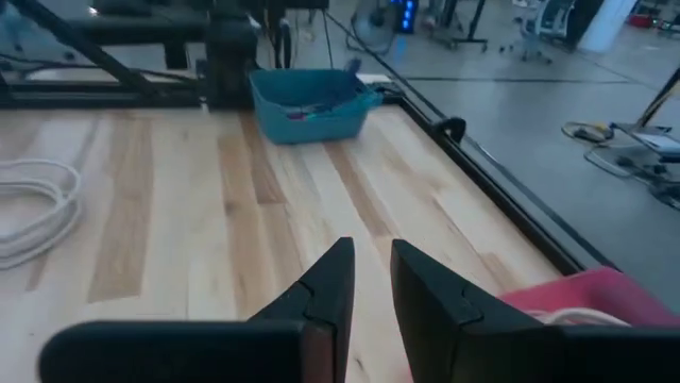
<question>What does the blue bin seen at (324,95) measure across? A rough figure will do. Tell me briefly.</question>
<answer>In reality, the blue bin seen at (324,95) is 20 centimeters wide.</answer>
